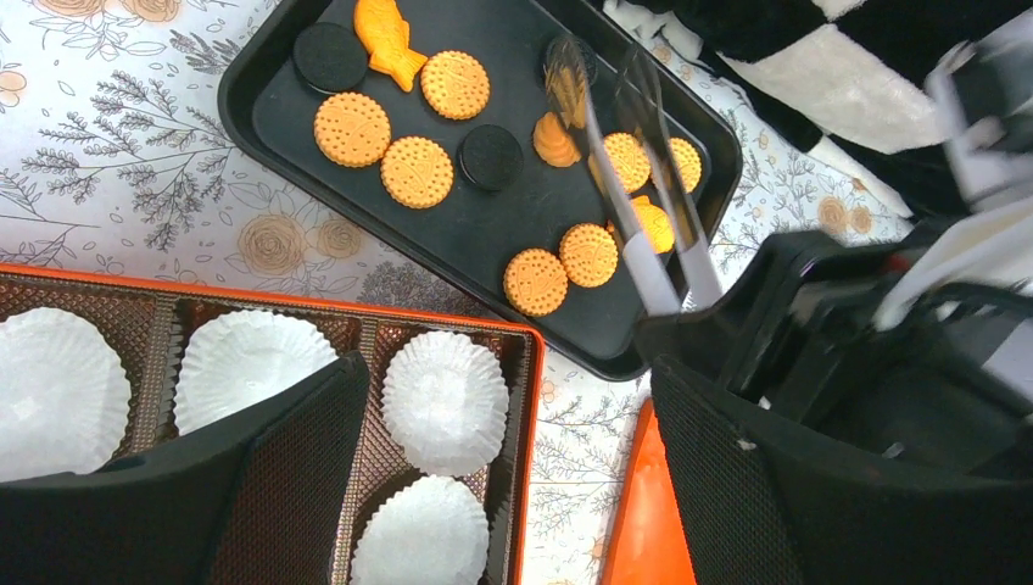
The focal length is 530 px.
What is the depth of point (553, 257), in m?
0.386
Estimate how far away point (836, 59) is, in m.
0.351
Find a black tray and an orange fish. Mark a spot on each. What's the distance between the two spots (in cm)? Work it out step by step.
Black tray: at (464, 237), depth ≈ 37.4 cm
Orange fish: at (381, 29), depth ≈ 34.4 cm
Gap across the image ≈ 14.4 cm
Depth gap = 37.4 − 34.4 = 3.0 cm
Distance = √(gap across the image² + depth gap²) = √(14.4² + 3.0²) = 14.7 cm
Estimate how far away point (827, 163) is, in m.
0.503
